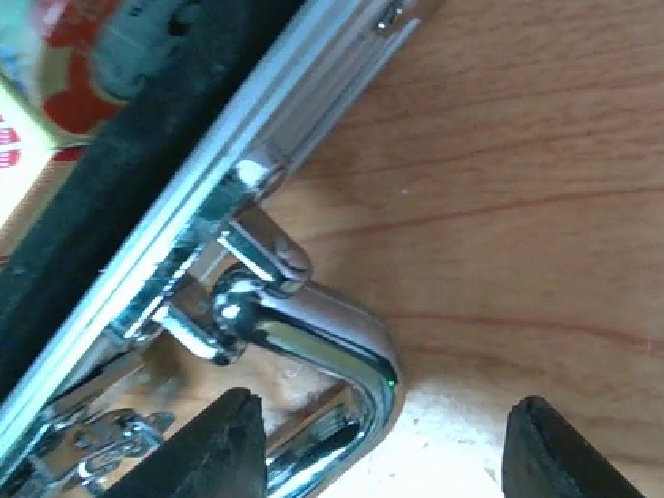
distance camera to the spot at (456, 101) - 9 centimeters
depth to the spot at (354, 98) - 9 centimeters
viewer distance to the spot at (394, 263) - 10 centimeters
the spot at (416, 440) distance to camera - 11 centimeters
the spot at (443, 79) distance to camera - 9 centimeters
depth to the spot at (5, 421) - 9 centimeters
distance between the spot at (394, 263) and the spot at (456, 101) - 3 centimeters
